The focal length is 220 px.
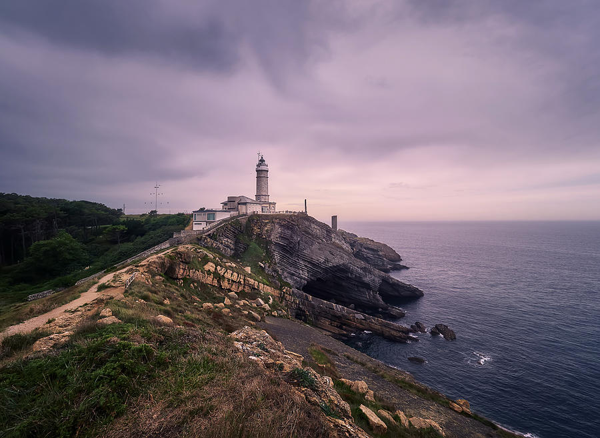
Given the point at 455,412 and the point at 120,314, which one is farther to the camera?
the point at 455,412

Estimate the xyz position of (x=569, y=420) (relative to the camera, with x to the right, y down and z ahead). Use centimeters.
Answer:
(2097, 1565, 1714)

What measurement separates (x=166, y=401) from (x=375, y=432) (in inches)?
316

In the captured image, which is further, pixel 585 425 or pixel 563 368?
pixel 563 368

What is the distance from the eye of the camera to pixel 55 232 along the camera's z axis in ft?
118

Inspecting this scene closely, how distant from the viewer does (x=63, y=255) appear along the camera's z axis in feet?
81.6

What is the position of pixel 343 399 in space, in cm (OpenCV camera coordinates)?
(189, 791, 969)

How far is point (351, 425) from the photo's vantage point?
6.95m

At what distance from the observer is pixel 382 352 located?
26625mm

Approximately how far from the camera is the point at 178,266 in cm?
1867

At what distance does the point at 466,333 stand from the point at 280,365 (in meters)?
32.5

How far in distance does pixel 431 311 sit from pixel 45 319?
4517cm

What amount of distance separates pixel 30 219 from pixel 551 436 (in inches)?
2339

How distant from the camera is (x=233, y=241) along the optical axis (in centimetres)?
3412

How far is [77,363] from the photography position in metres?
5.57

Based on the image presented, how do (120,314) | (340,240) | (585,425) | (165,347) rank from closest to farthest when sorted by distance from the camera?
1. (165,347)
2. (120,314)
3. (585,425)
4. (340,240)

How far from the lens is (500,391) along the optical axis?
1986 cm

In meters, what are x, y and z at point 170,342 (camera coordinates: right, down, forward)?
(-4.24, 4.03, 7.21)

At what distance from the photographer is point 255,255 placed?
1321 inches

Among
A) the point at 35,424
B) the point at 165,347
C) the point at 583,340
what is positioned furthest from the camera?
the point at 583,340

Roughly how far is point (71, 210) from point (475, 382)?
215ft

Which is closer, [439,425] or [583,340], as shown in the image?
[439,425]

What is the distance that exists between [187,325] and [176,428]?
21.2ft
